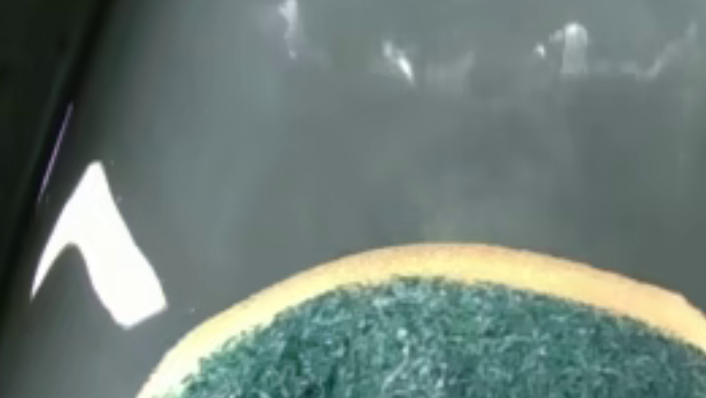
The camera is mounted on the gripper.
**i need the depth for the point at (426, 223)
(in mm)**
188 mm.

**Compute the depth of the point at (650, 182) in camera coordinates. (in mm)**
187 mm.

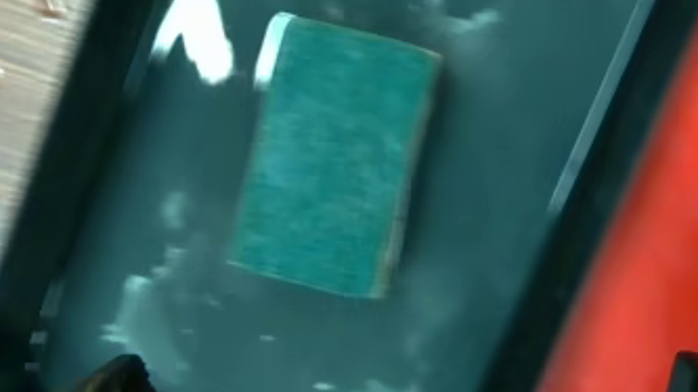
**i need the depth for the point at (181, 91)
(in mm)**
264 mm.

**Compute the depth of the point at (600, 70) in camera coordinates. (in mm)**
247 mm.

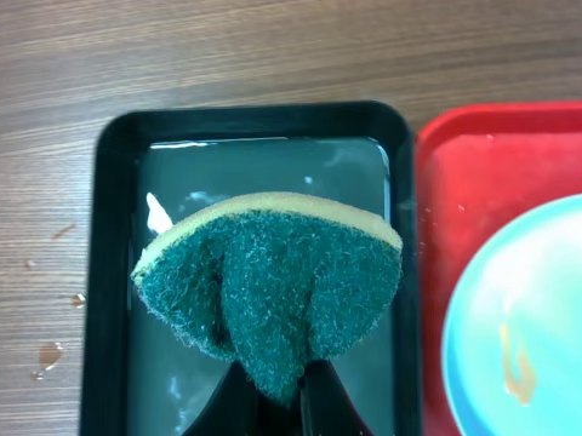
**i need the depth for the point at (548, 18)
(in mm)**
258 mm.

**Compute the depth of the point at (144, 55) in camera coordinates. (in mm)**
286 mm.

